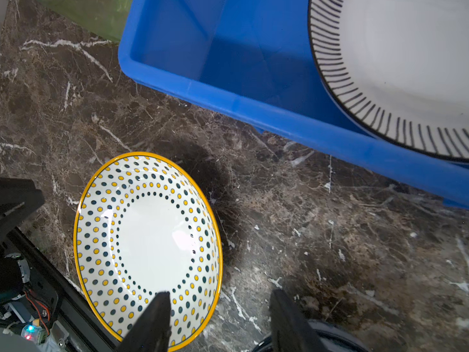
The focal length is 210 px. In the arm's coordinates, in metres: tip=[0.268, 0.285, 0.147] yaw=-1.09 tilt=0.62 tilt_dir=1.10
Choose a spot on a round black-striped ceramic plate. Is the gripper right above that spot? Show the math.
Round black-striped ceramic plate: at (422, 58)
Going straight down, the gripper lands at: (269, 236)
Gap right in the image ≈ 0.112 m
Gap up in the image ≈ 0.130 m
Image right, in the arm's axes = (cos(yaw), sin(yaw)) = (cos(-1.09), sin(-1.09)) = (0.462, -0.887)
Image up, in the arm's axes = (-sin(yaw), cos(yaw)) = (0.887, 0.462)
Move = gap right × image right + gap up × image up = 0.112 × (0.462, -0.887) + 0.130 × (0.887, 0.462) = (0.167, -0.039) m
Goal = tip + move = (0.268, 0.285) + (0.167, -0.039) = (0.435, 0.246) m
Length of the move = √(0.167² + (-0.039)²) = 0.171 m
Lined up (within 0.02 m)? 0.171 ≥ 0.02, so no
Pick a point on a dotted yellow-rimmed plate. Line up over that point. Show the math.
Dotted yellow-rimmed plate: at (147, 243)
Going straight down, the gripper lands at: (269, 236)
Gap right in the image ≈ -0.148 m
Gap up in the image ≈ -0.018 m
Image right, in the arm's axes = (cos(yaw), sin(yaw)) = (cos(-1.09), sin(-1.09)) = (0.462, -0.887)
Image up, in the arm's axes = (-sin(yaw), cos(yaw)) = (0.887, 0.462)
Move = gap right × image right + gap up × image up = -0.148 × (0.462, -0.887) + (-0.018) × (0.887, 0.462) = (-0.084, 0.123) m
Goal = tip + move = (0.268, 0.285) + (-0.084, 0.123) = (0.184, 0.408) m
Length of the move = √((-0.084)² + 0.123²) = 0.149 m
Already lined up (within 0.02 m)? 0.149 ≥ 0.02, so no
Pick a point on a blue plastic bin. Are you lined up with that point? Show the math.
Blue plastic bin: at (217, 48)
Going straight down, the gripper lands at: (269, 236)
Gap right in the image ≈ -0.052 m
Gap up in the image ≈ 0.190 m
Image right, in the arm's axes = (cos(yaw), sin(yaw)) = (cos(-1.09), sin(-1.09)) = (0.462, -0.887)
Image up, in the arm's axes = (-sin(yaw), cos(yaw)) = (0.887, 0.462)
Move = gap right × image right + gap up × image up = -0.052 × (0.462, -0.887) + 0.190 × (0.887, 0.462) = (0.145, 0.134) m
Goal = tip + move = (0.268, 0.285) + (0.145, 0.134) = (0.413, 0.419) m
Length of the move = √(0.145² + 0.134²) = 0.197 m
Lined up (within 0.02 m)? 0.197 ≥ 0.02, so no
